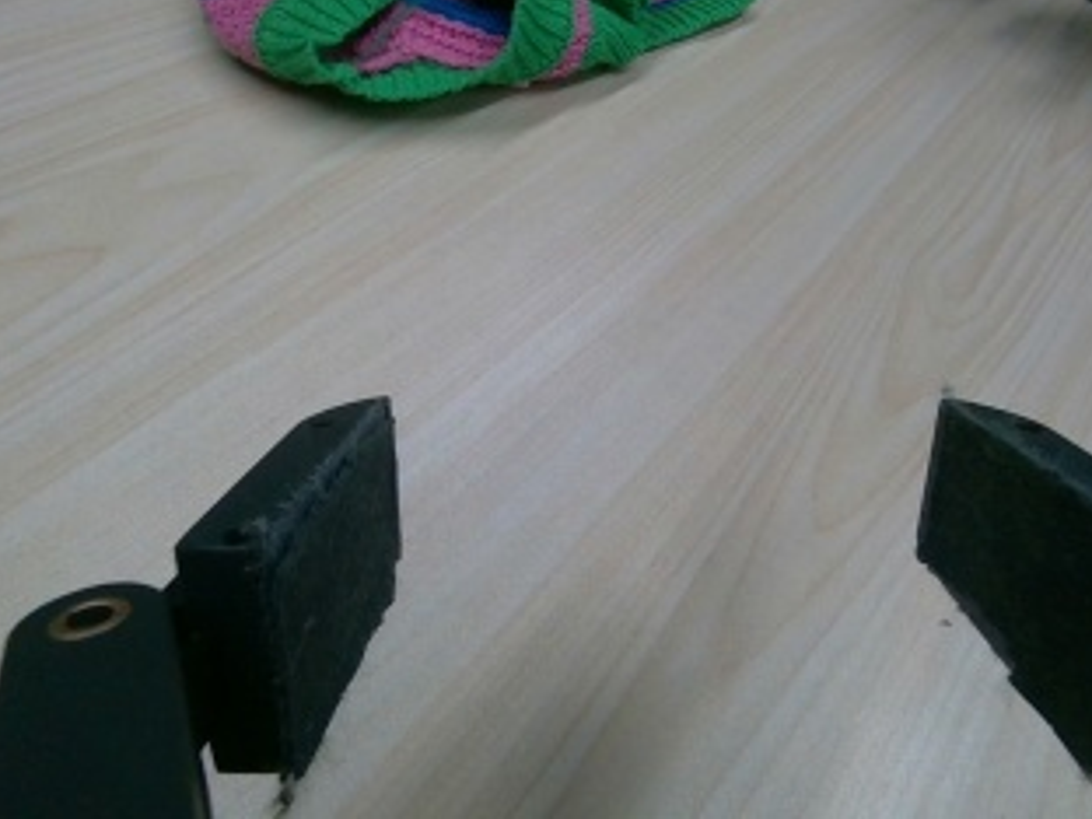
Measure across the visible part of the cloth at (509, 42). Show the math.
Physical size ≈ 14.7 cm
Edges: (222, 42), (670, 42)
Size in the image = 670 − 222 = 448 px
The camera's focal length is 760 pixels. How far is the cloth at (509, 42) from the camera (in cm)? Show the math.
Depth = focal length × physical size / size in the image = 760 × 14.7 / 448 = 24.9 cm
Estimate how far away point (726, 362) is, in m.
0.190
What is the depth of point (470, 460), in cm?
16.1
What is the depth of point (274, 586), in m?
0.065
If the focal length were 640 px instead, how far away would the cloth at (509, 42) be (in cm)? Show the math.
Depth = focal length × physical size / size in the image = 640 × 14.7 / 448 = 21.0 cm
